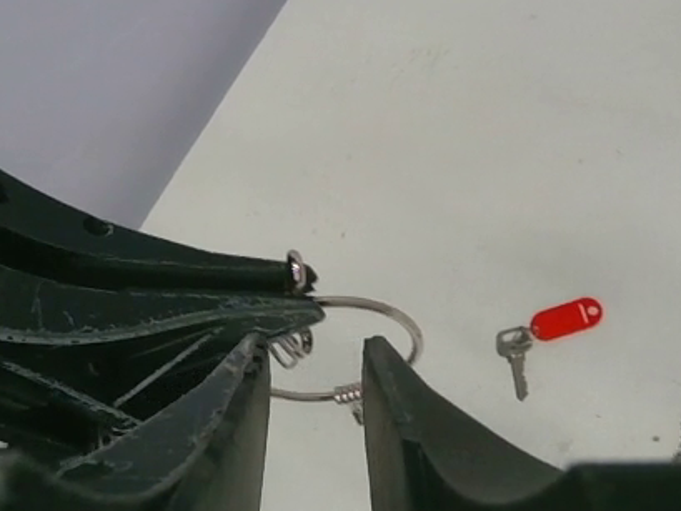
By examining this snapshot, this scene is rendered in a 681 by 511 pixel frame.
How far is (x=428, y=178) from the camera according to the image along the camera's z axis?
0.570 metres

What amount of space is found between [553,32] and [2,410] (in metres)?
0.532

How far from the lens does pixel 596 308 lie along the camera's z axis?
0.439m

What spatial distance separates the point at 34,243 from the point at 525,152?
0.423 m

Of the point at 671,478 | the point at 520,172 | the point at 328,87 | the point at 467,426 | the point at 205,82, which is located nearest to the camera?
the point at 671,478

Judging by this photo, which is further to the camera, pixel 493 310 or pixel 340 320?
pixel 340 320

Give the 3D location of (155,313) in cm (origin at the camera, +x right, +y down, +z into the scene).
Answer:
(-5.7, 1.8, 19.9)

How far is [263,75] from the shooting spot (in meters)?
0.782

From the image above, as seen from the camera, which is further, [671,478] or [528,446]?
[528,446]

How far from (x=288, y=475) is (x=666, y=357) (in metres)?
0.288

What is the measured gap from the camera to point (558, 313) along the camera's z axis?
448 mm

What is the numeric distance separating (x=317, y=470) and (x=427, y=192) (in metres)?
0.249

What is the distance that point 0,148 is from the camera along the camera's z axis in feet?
2.313

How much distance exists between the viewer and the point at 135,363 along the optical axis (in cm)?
21.1

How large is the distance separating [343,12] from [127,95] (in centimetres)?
27.9

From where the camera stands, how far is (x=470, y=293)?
19.53 inches

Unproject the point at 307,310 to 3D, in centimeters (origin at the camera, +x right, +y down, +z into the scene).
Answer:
(-1.2, 1.9, 22.7)

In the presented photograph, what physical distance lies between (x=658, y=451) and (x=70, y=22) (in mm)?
700

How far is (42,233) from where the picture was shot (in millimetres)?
190

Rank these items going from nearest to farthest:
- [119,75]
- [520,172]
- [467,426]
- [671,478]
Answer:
[671,478] < [467,426] < [520,172] < [119,75]

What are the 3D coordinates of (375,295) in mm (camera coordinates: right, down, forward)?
(29, 34, 544)

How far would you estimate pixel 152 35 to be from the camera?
785 mm

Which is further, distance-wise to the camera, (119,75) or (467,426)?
(119,75)
